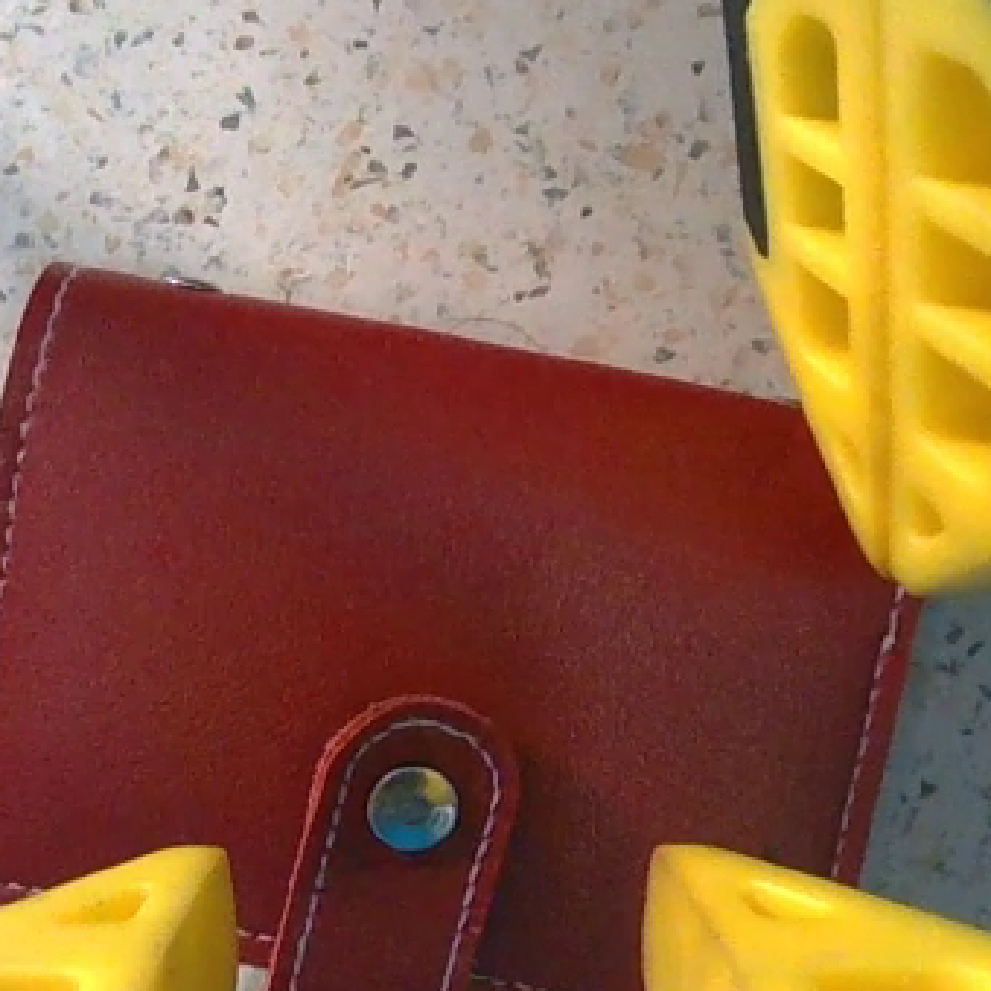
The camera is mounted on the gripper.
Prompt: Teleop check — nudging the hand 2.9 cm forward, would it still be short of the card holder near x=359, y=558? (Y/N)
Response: Y

